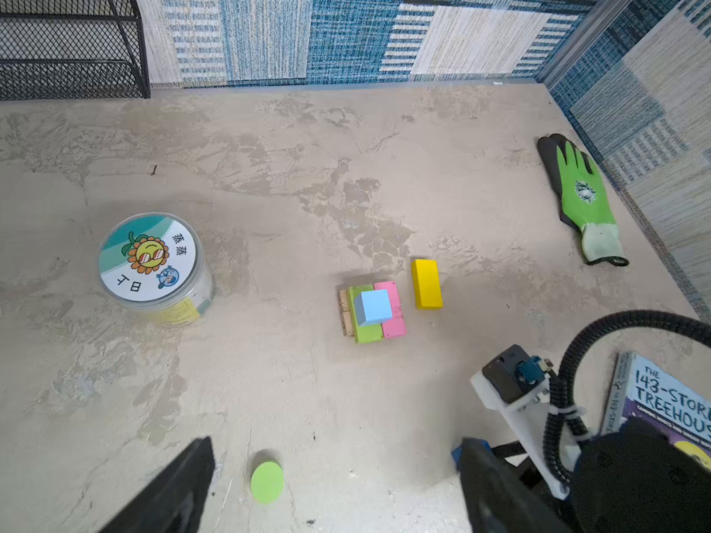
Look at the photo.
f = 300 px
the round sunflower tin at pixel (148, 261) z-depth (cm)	24.5
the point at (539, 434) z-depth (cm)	23.6
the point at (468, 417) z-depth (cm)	36.4
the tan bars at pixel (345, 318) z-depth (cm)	35.1
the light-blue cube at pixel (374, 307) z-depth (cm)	31.6
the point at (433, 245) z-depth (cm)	43.8
